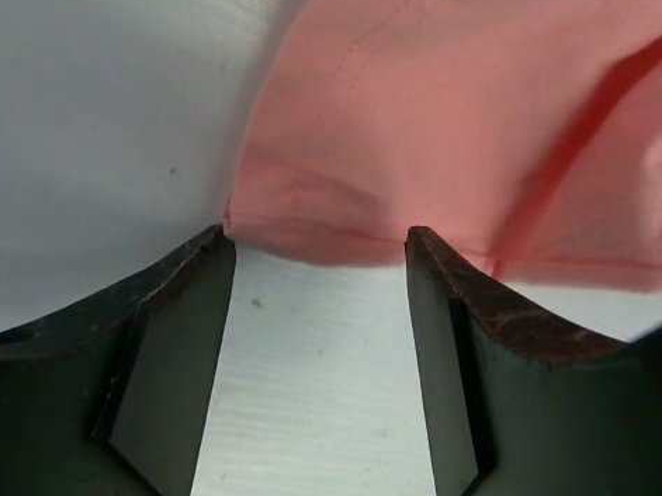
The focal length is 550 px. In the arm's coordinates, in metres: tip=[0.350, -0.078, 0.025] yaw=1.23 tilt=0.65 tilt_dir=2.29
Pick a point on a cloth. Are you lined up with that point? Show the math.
Cloth: at (539, 70)
Where the gripper would land if it went straight down: (314, 233)
Gap right in the image ≈ 0.063 m
Gap up in the image ≈ 0.043 m
Image right, in the arm's axes = (cos(yaw), sin(yaw)) = (cos(1.23), sin(1.23)) = (0.334, 0.942)
Image up, in the arm's axes = (-sin(yaw), cos(yaw)) = (-0.942, 0.334)
Move = gap right × image right + gap up × image up = 0.063 × (0.334, 0.942) + 0.043 × (-0.942, 0.334) = (-0.019, 0.074) m
Target = tip + move = (0.350, -0.078) + (-0.019, 0.074) = (0.331, -0.004) m
Length of the move = √((-0.019)² + 0.074²) = 0.076 m
Lined up (within 0.02 m)? 0.076 ≥ 0.02, so no
